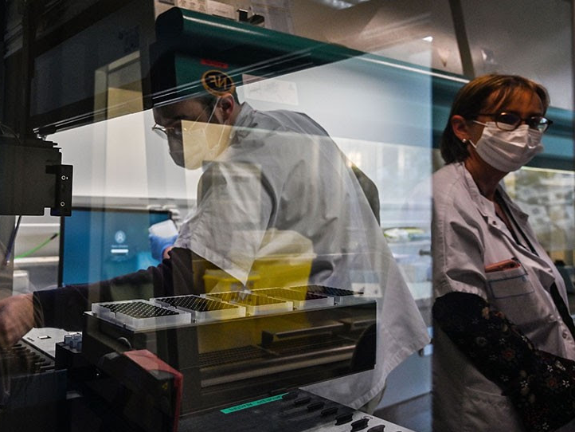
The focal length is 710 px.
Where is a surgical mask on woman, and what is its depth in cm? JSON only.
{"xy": [508, 146], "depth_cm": 156.1}
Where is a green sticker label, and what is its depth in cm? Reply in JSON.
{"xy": [252, 404], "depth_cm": 105.4}
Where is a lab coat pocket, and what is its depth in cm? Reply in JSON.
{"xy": [490, 421], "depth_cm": 141.2}
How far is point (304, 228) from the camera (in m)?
1.488
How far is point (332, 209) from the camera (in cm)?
150.6
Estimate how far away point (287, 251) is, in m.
1.471
